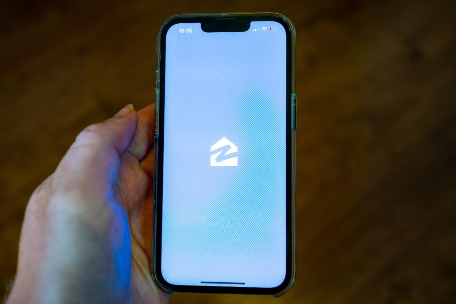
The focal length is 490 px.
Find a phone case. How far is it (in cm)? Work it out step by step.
Pixel: (294, 136)
Opposite edges: (225, 14), (275, 295)
Apparent span = √((275 − 225)² + (295 − 14)²) = 285 px
Real span ≈ 15.1 cm
Distance from the camera = focal length × real span ÷ apparent span = 490 × 15.1 ÷ 285 = 26.0 cm
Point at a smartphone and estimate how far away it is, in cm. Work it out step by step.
Pixel: (224, 155)
Opposite edges: (224, 292), (226, 14)
Apparent span = √((226 − 224)² + (292 − 14)²) = 278 px
Real span ≈ 14.7 cm
Distance from the camera = focal length × real span ÷ apparent span = 490 × 14.7 ÷ 278 = 25.9 cm
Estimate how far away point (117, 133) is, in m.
0.248
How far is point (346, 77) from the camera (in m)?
0.334
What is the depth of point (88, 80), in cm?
34.2
